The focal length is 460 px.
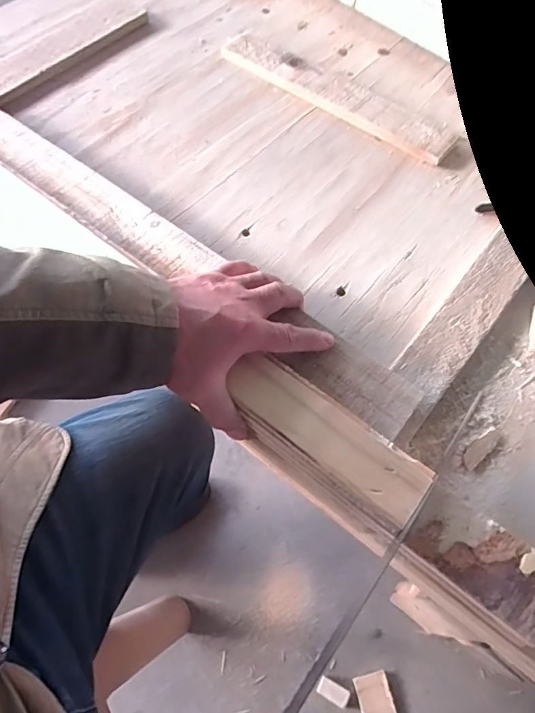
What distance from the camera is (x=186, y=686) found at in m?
0.800

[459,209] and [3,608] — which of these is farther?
[459,209]

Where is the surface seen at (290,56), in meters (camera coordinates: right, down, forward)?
(0.035, -0.442, 0.677)

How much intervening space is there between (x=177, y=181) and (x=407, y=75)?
411 millimetres

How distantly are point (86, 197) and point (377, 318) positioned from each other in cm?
33.5

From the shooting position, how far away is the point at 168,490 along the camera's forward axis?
0.516 metres

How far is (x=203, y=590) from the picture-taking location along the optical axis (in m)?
0.875

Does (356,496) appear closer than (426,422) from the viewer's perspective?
Yes

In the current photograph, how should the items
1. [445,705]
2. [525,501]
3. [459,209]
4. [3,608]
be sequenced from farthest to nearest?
[445,705], [459,209], [525,501], [3,608]

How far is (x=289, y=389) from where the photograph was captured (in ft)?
1.234

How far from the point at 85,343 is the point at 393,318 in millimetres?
300

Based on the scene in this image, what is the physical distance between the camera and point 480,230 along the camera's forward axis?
0.532m

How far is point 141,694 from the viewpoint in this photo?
785 mm

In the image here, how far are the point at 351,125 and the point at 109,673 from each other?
743 mm

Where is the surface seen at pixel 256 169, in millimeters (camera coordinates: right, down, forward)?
(-14, -231, 568)

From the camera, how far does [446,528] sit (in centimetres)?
34.2

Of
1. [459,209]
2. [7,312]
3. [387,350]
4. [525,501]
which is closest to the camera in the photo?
[7,312]

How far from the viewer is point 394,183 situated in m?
0.571

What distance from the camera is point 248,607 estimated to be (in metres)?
0.868

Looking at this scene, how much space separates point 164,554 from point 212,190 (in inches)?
27.54

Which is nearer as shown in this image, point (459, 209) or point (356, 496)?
point (356, 496)

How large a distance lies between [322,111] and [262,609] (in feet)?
2.794

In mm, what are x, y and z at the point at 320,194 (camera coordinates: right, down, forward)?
(64, -196, 555)
